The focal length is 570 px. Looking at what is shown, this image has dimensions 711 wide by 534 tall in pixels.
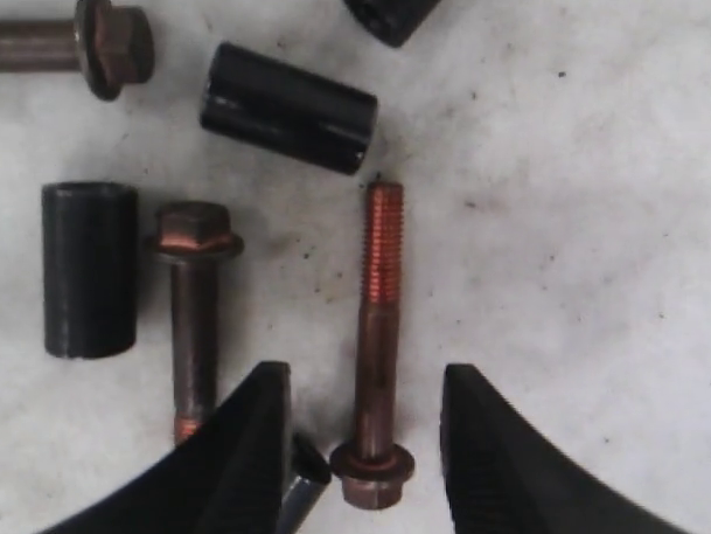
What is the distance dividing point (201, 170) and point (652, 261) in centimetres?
11.4

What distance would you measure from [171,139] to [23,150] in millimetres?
30

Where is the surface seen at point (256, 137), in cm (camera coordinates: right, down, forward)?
(-2.0, -2.6, 11.5)

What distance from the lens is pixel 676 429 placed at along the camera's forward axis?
16.4 centimetres

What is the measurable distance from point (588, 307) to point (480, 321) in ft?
0.095

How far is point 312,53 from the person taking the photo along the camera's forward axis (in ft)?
0.407

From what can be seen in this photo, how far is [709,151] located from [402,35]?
0.086 m

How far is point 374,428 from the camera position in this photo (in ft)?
0.452

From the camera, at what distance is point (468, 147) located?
13.5 centimetres

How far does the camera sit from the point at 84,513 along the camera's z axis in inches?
2.63

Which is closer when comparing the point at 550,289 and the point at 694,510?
the point at 550,289

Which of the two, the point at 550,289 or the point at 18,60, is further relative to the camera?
the point at 550,289

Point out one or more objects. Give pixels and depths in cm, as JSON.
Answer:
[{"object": "sleeve", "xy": [89, 270], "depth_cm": 11.4}, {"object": "copper bolt", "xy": [380, 356], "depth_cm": 13.4}]

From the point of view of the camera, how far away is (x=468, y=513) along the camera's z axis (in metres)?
0.098

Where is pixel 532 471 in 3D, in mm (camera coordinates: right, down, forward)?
(24, 27, 79)

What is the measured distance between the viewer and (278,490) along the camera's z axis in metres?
0.107

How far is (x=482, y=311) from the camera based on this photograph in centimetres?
14.6

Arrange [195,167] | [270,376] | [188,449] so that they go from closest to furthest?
[188,449], [270,376], [195,167]
